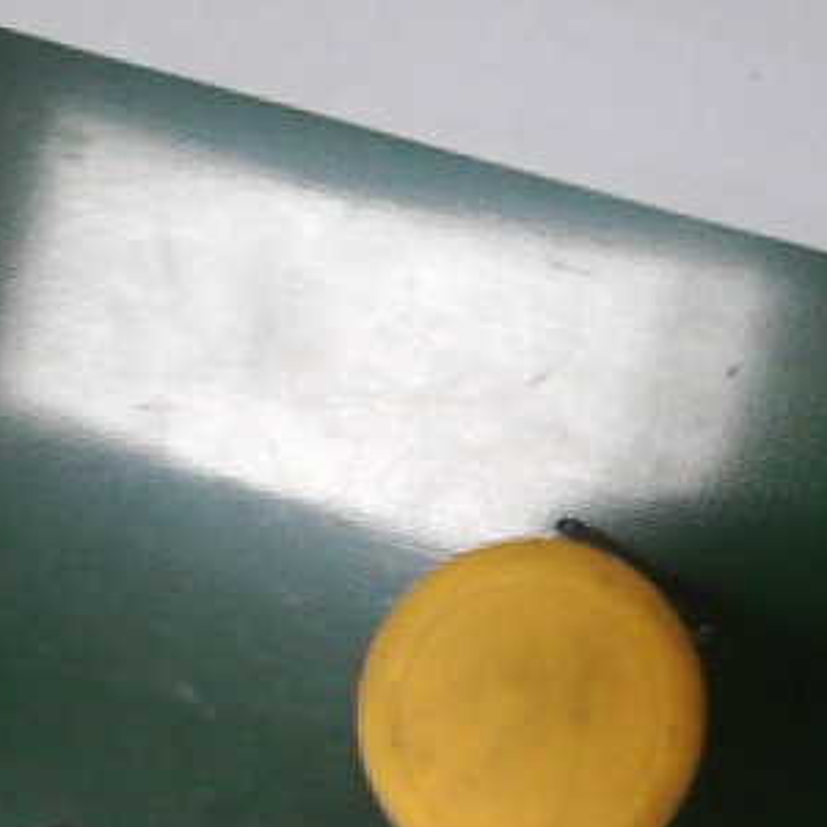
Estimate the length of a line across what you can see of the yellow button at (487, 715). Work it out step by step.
True span ≈ 3.8 cm
Edges: (359, 715), (704, 715)
Span in the image = 704 - 359 = 345 px
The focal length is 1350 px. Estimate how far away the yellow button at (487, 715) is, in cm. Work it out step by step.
Distance = focal length * true span / span in the image = 1350 * 3.8 / 345 = 14.9 cm
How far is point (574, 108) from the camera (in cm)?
29.3
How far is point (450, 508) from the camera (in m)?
0.22
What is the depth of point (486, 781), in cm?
14.6
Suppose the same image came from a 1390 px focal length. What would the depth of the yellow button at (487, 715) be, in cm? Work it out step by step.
Distance = focal length * true span / span in the image = 1390 * 3.8 / 345 = 15.3 cm
